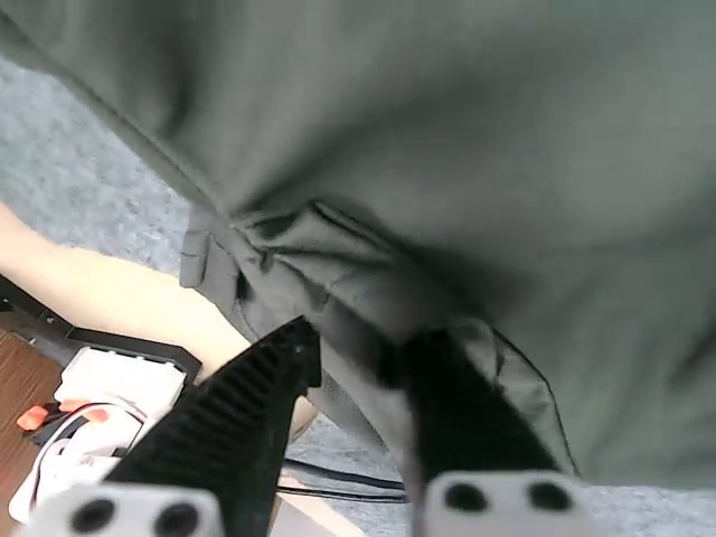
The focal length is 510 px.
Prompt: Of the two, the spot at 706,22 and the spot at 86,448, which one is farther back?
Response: Seen from the camera, of the spot at 706,22 and the spot at 86,448 the further one is the spot at 86,448.

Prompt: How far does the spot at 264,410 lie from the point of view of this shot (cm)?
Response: The depth of the spot at 264,410 is 9.9cm.

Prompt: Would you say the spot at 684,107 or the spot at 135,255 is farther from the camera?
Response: Of the spot at 684,107 and the spot at 135,255, the one with the larger depth is the spot at 135,255.

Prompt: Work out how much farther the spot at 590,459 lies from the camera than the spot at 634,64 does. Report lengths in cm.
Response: Measured from the camera, the spot at 590,459 sits behind the spot at 634,64 by 6.8cm.

